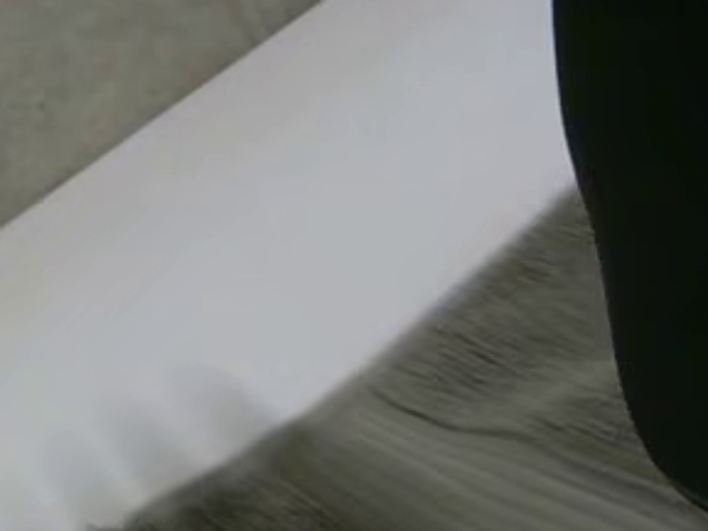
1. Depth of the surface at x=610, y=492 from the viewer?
9.0 in
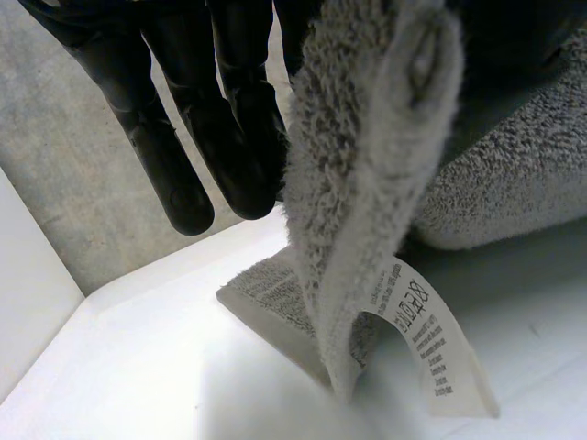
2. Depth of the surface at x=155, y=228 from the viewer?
24.9 in
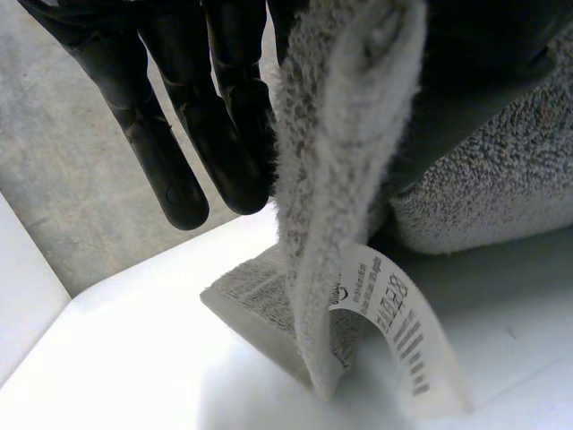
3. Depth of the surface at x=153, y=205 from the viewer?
24.4 in
